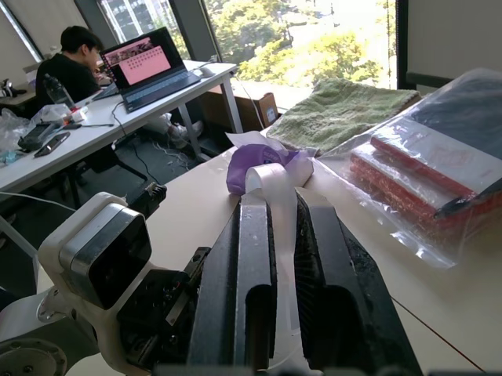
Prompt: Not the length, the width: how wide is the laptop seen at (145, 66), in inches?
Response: 12.8 inches

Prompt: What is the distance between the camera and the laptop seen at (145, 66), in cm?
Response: 142.9 centimeters

